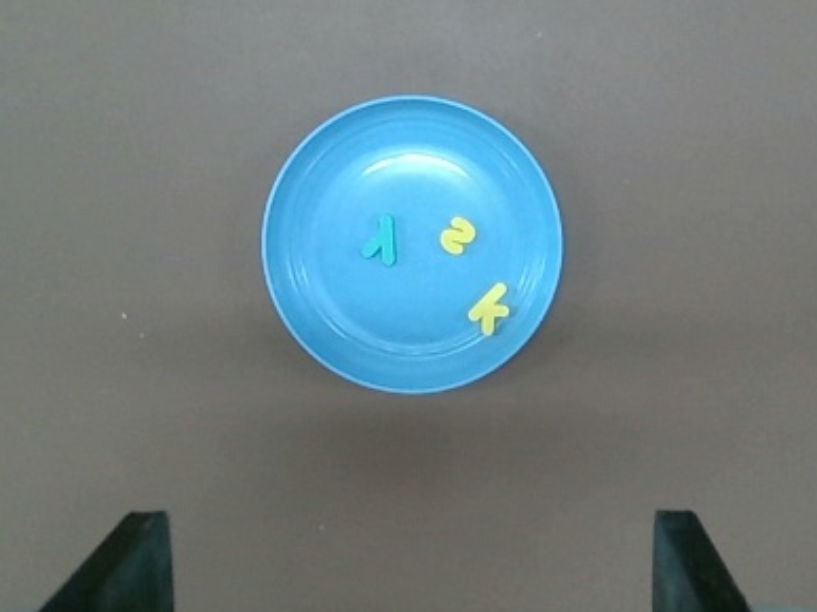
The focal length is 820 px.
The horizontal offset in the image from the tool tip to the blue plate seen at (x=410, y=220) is 2.9 cm to the left.
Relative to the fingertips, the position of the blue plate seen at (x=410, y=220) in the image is higher.
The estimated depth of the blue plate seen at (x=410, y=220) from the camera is 55.8 cm.
